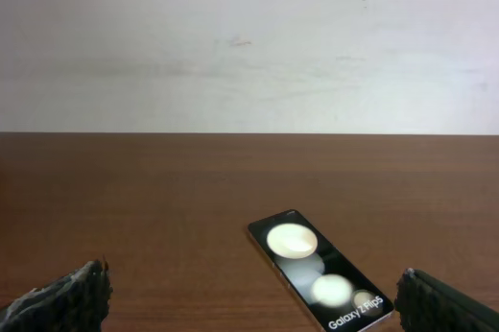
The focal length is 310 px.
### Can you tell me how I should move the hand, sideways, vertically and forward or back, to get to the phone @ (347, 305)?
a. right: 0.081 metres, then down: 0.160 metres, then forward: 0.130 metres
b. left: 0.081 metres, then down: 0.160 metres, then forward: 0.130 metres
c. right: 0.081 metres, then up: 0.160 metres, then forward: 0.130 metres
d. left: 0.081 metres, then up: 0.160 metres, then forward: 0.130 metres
a

